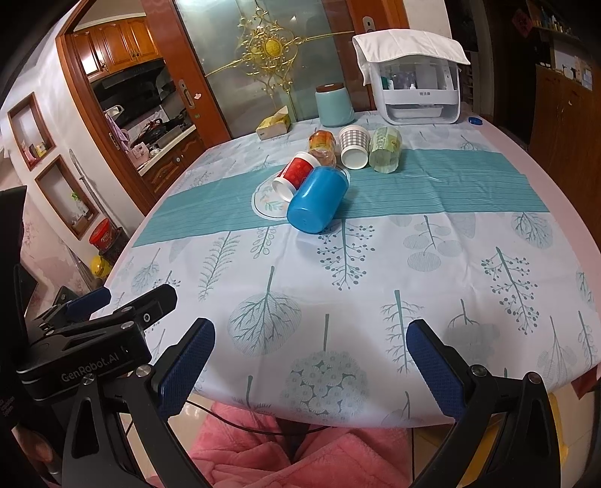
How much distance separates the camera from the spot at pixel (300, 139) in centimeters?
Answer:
68.0
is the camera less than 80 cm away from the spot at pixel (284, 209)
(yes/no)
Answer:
yes
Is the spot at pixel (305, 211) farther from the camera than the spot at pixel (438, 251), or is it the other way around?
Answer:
spot at pixel (305, 211)
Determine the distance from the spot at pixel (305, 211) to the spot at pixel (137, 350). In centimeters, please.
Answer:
29.4
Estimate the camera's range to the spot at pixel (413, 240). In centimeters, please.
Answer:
32.0
